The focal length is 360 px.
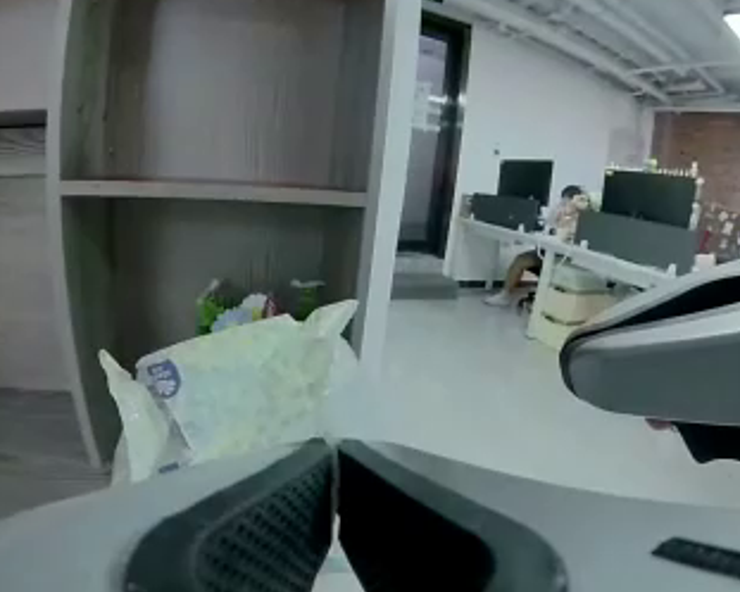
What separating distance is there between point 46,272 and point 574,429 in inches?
79.00

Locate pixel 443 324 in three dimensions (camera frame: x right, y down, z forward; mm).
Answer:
(564, 220, 2749)

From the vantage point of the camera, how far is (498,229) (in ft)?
9.208

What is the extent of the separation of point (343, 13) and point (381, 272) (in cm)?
31.4

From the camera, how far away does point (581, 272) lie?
7.359 ft

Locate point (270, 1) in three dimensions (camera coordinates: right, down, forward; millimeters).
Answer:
(-100, -314, 302)

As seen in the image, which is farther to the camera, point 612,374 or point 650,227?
point 650,227

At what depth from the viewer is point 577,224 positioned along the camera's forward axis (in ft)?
7.055

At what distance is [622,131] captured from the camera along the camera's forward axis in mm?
3589

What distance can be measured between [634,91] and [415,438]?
15.271 feet

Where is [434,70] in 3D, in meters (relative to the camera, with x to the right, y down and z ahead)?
(0.603, -1.979, 2.827)

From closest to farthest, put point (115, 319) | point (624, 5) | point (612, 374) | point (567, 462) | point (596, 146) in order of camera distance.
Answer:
point (612, 374)
point (115, 319)
point (567, 462)
point (624, 5)
point (596, 146)

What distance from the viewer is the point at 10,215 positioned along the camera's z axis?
0.274m

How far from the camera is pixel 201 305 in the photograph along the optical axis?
322 millimetres

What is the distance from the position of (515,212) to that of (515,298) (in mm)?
1060

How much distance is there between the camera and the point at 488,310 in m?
3.145

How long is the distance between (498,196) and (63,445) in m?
3.047

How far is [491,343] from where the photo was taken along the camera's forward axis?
2480 millimetres

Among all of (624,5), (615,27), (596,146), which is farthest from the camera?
(596,146)

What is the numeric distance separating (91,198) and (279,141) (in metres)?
0.199

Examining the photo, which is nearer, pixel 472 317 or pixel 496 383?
pixel 496 383

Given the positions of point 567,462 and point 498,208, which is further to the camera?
point 498,208

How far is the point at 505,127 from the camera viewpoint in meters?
3.139
